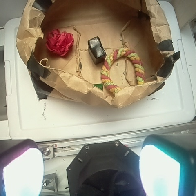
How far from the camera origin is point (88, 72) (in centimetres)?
29.7

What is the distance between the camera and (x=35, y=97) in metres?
0.294

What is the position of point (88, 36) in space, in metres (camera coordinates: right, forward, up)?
(-0.021, 0.306, 0.141)

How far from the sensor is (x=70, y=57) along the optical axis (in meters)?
0.297

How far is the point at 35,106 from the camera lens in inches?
11.48

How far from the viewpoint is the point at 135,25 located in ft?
1.007

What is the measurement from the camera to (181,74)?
31.4 cm

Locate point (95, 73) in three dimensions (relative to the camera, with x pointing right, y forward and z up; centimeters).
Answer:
(-0.7, 29.7, 5.3)

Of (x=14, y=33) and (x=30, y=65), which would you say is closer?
(x=30, y=65)

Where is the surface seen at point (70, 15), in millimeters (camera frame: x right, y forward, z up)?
(-61, 298, 188)

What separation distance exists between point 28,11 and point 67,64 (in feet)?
0.410

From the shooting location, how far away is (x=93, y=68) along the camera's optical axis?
0.980 ft

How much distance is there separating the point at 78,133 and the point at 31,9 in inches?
9.58

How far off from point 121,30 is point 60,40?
0.466 ft

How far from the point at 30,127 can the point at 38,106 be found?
1.95 inches

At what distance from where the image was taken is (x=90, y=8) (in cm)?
29.4

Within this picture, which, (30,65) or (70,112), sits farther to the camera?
(70,112)

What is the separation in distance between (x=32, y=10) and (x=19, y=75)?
0.155m

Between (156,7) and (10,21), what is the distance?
1.105 ft

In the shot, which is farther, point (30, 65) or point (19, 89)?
point (19, 89)

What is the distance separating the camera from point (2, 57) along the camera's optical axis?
0.323 meters
